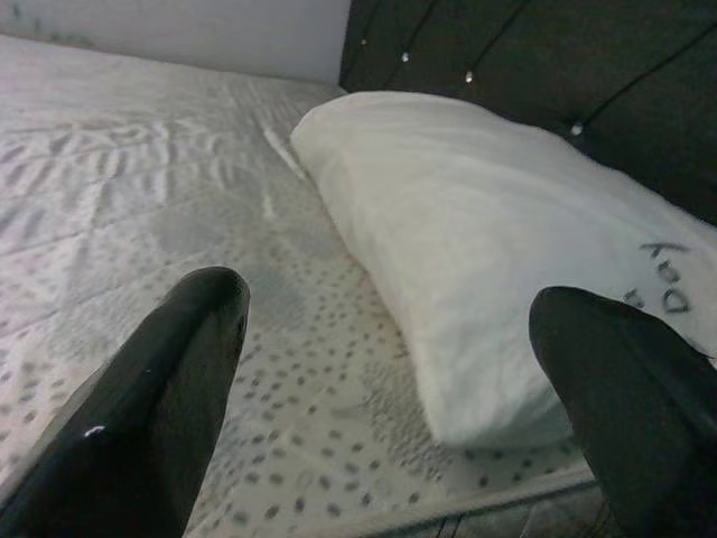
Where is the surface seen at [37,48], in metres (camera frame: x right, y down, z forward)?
(-0.759, -0.512, 1.058)

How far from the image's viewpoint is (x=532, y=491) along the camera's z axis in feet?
0.988

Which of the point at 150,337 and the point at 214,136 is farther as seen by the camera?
the point at 214,136

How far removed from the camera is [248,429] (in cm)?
29.3

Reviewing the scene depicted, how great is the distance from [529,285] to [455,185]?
0.118m

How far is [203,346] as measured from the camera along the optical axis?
0.247 ft

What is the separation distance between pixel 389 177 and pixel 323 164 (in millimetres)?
195

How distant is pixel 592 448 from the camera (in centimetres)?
8.2

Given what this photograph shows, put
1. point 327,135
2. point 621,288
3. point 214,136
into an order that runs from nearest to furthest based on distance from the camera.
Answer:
point 621,288 < point 327,135 < point 214,136

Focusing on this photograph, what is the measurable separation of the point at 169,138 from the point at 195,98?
28.9 centimetres

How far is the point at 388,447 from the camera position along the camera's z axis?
0.307 m

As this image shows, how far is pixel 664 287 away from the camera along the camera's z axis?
31.9cm

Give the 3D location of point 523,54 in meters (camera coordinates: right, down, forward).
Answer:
(0.243, -0.331, 0.702)

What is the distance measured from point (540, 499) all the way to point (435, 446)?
7.4cm

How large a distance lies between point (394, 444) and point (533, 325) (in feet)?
0.763

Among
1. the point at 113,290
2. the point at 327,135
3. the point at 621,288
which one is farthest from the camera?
the point at 327,135

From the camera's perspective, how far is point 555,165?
1.346 ft

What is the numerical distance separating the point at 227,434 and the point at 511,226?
242mm

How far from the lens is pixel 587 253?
32.4cm

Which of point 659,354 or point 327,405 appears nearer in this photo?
point 659,354

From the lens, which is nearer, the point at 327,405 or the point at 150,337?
the point at 150,337

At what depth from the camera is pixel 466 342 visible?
0.957ft

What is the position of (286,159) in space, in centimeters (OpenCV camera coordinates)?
(-13.2, -18.4, 76.7)
